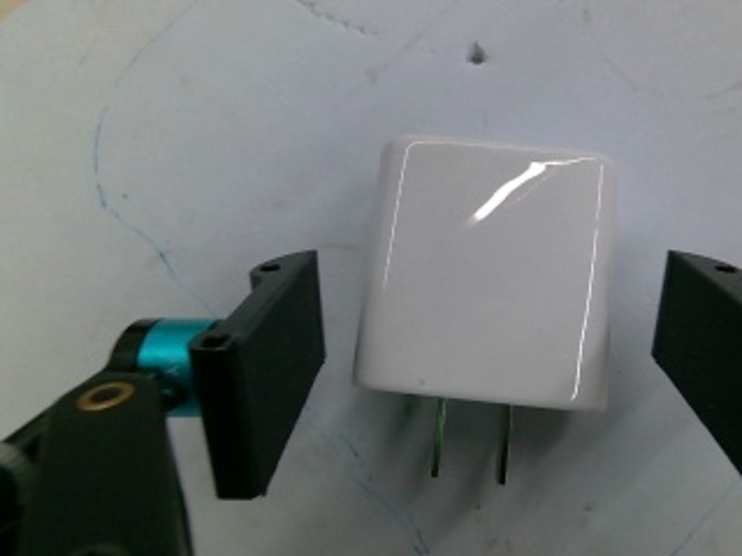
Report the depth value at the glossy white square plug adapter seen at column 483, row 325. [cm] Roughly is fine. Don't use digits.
Nine centimetres.

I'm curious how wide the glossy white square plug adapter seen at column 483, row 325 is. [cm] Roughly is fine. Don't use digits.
Four centimetres.

